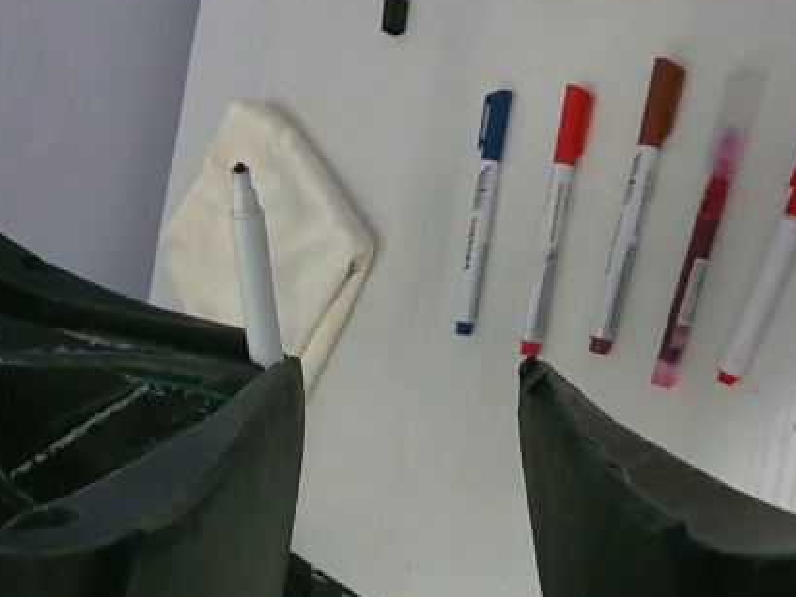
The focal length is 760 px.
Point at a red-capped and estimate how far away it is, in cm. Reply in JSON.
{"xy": [576, 113], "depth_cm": 38.1}
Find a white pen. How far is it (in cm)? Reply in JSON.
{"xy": [665, 74], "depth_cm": 34.4}
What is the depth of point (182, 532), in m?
0.070
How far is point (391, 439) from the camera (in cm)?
46.5
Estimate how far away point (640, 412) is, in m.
0.341
